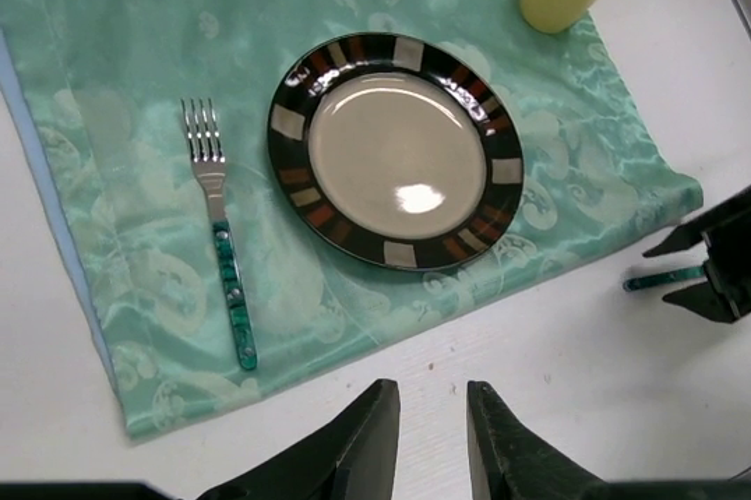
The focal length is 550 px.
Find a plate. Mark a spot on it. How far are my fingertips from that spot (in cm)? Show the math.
Where the fingertips would meet: at (429, 390), depth: about 14.9 cm
Plate: at (395, 147), depth: about 47.9 cm
Ahead = object depth - fingertip depth = 47.9 - 14.9 = 33.0 cm
Right of the fingertips: about -4.2 cm
Down from the fingertips: about -17.7 cm
Distance = sqrt(ahead^2 + right^2 + down^2) = sqrt(33.0^2 + (-4.2)^2 + (-17.7)^2) = 37.7 cm
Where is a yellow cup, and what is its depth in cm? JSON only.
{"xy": [550, 9], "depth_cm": 54.3}
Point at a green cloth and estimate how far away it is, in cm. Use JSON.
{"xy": [106, 57], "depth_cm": 41.8}
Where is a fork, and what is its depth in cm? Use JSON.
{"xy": [200, 119], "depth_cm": 43.0}
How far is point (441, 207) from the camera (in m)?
0.48
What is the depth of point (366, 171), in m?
0.47
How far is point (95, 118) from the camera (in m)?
0.41
